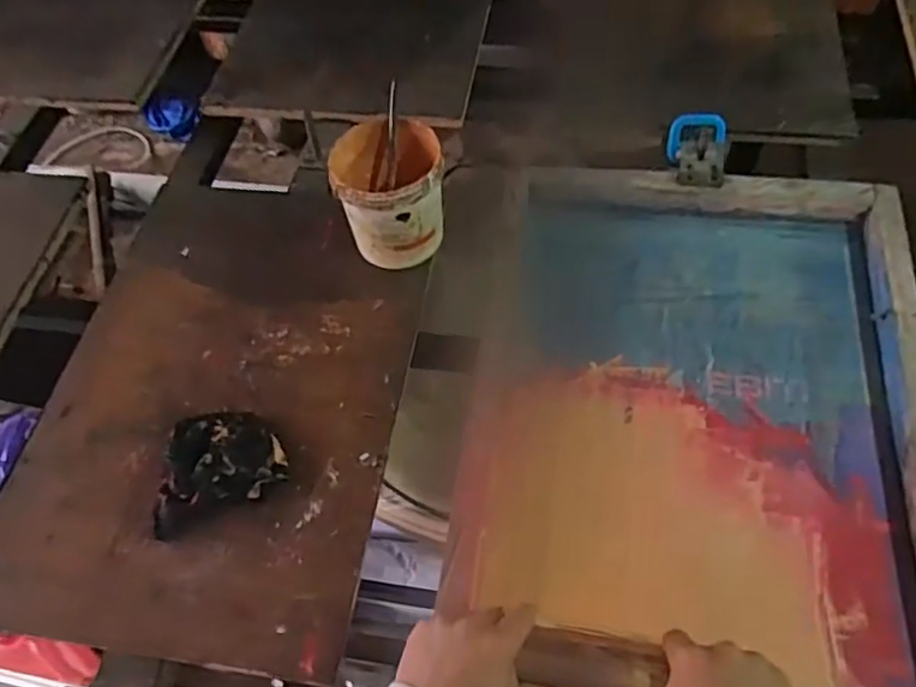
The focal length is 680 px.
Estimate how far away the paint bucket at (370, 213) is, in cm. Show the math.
Opposite edges: (381, 117), (381, 268)
Real size ≈ 18.0 cm
Apparent size = 268 - 117 = 151 px
Depth = focal length * real size / apparent size = 680 * 18.0 / 151 = 81.1 cm
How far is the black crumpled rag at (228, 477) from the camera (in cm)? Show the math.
Opposite edges: (162, 476), (289, 476)
Real size ≈ 12.9 cm
Apparent size = 289 - 162 = 127 px
Depth = focal length * real size / apparent size = 680 * 12.9 / 127 = 69.1 cm
